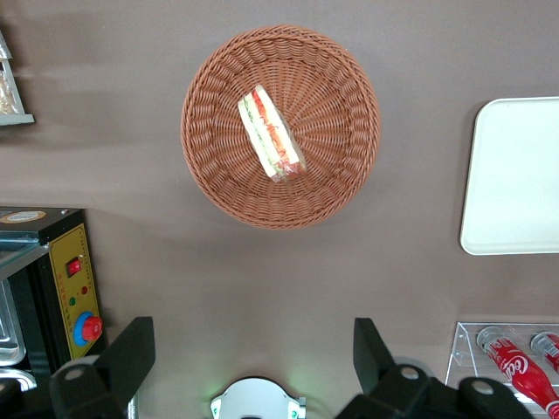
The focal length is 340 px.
Which is at less depth: pixel <100, 43> or pixel <307, 277>?
[1] pixel <100, 43>
[2] pixel <307, 277>
1
